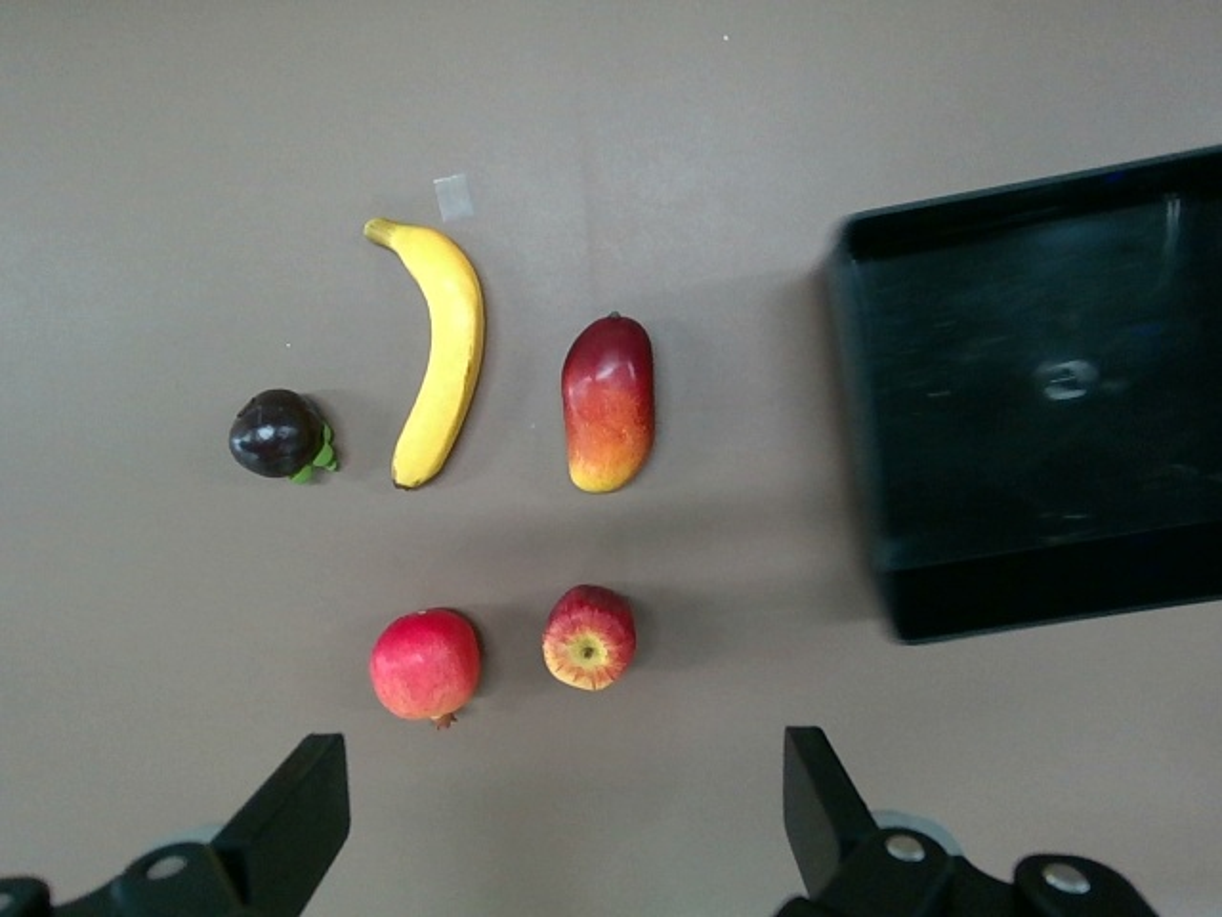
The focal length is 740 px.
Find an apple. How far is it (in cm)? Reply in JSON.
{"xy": [592, 629], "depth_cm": 51.1}
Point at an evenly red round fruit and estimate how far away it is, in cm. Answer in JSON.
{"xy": [426, 658], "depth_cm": 51.8}
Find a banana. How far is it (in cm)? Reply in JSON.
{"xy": [430, 256], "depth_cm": 50.3}
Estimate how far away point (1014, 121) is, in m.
0.501
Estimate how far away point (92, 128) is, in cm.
52.3
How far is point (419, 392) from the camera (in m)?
0.548
